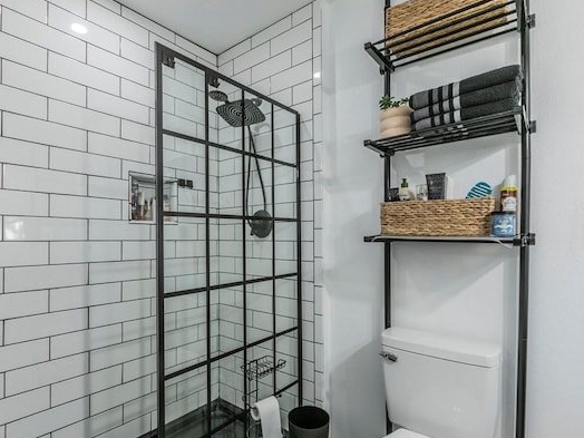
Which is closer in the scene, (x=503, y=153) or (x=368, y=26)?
(x=503, y=153)

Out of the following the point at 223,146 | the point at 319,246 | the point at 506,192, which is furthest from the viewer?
the point at 319,246

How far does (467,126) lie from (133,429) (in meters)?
1.97

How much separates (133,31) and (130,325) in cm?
147

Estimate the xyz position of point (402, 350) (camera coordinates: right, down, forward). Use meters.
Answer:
(0.42, 0.49, 1.34)

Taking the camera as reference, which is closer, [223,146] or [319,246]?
[223,146]

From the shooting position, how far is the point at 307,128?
5.86ft

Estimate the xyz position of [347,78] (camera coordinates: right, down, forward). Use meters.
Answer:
(0.26, -0.68, 1.70)

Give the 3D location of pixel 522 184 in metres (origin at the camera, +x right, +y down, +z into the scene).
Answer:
(0.78, -0.12, 1.23)

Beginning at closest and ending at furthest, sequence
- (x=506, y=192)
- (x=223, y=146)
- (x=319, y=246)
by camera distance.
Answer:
1. (x=506, y=192)
2. (x=223, y=146)
3. (x=319, y=246)

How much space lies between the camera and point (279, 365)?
169 cm

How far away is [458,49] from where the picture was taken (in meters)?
1.42

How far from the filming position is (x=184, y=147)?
4.21 ft

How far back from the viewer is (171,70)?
48.7 inches

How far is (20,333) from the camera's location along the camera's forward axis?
1329mm

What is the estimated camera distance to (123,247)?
1.67 m

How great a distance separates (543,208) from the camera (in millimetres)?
1252

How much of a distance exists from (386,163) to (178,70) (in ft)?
2.99

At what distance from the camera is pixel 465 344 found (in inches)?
50.9

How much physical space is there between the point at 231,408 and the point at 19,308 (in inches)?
36.6

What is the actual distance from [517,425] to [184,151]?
1516mm

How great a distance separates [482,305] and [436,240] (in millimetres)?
338
